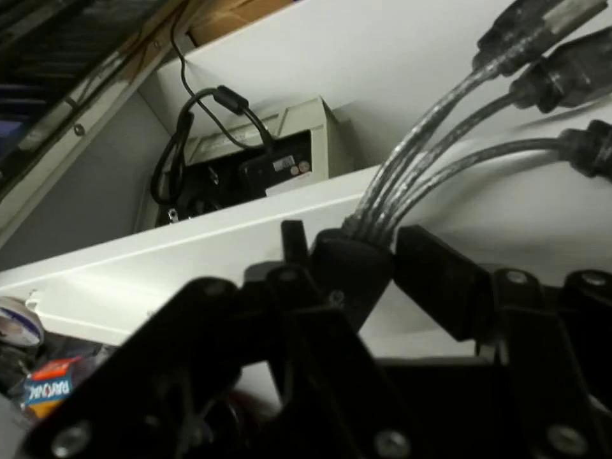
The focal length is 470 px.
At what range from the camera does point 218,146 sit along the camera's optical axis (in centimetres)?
49.0

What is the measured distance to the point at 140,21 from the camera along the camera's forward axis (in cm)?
50.2

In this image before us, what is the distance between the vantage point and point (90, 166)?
1.451 feet

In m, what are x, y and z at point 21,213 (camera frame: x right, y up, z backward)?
(-0.207, 0.011, -0.330)

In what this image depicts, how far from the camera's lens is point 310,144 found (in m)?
0.45

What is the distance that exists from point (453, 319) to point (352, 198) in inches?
2.93

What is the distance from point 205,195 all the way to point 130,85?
0.13 meters

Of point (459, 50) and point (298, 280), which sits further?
point (459, 50)

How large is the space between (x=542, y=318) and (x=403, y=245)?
0.07 m

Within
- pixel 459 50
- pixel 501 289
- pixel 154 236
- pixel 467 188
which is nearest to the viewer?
pixel 501 289

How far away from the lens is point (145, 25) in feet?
1.64

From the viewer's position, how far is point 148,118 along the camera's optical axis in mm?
533

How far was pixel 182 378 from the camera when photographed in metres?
0.09

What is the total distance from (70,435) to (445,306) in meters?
0.10

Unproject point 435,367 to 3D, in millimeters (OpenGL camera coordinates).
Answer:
(26, -28, -94)

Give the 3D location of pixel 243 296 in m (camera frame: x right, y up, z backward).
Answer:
(-0.016, -0.017, -0.121)

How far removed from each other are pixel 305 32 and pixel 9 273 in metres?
0.34

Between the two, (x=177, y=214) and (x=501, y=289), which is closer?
(x=501, y=289)

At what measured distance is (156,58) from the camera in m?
0.51

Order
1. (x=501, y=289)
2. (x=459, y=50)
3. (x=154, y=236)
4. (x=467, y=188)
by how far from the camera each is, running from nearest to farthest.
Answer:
(x=501, y=289) → (x=467, y=188) → (x=154, y=236) → (x=459, y=50)

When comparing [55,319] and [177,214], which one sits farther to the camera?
[177,214]

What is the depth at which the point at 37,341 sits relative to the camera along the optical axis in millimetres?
287
